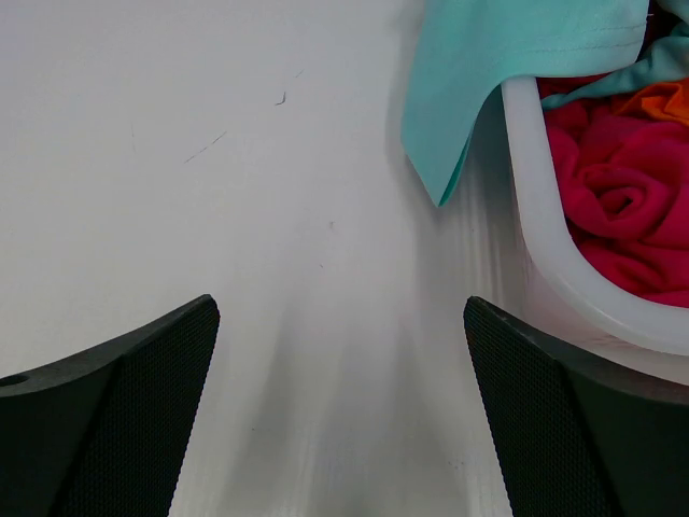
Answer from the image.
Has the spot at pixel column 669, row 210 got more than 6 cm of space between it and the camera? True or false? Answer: true
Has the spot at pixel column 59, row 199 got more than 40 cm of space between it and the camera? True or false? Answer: false
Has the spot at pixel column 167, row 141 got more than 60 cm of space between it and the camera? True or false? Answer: false
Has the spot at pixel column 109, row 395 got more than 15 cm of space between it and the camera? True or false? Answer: false
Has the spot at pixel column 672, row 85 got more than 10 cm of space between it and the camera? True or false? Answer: true
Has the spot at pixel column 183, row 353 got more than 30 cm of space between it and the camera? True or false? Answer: false
